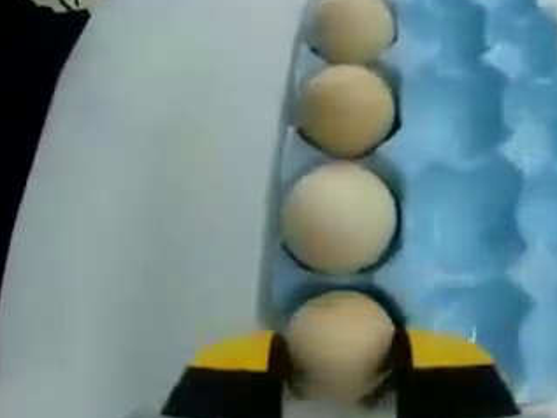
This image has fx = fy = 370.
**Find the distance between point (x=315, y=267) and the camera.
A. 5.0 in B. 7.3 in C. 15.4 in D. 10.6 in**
A.

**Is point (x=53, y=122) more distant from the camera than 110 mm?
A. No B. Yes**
B.

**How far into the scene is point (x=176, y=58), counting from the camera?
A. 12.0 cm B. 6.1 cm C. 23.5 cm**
C.

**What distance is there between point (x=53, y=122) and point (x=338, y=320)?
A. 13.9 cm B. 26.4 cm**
B.

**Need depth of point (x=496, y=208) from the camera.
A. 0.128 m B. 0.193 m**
A.

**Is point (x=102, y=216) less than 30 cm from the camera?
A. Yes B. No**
A.

